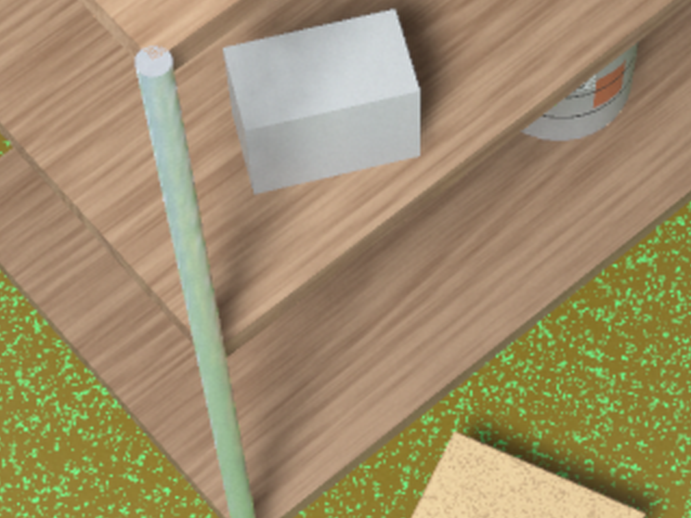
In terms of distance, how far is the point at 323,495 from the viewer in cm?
98.1

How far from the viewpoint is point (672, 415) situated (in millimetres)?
993

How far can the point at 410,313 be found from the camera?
1005 mm

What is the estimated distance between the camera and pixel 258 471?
975 millimetres
